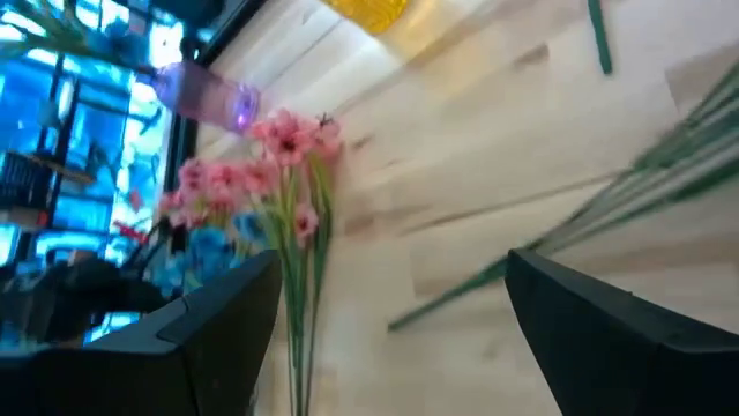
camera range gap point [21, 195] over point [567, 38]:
2603 mm
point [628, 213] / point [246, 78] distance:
478 mm
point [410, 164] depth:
270 mm
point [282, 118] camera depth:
335 mm
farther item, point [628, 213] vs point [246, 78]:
point [246, 78]
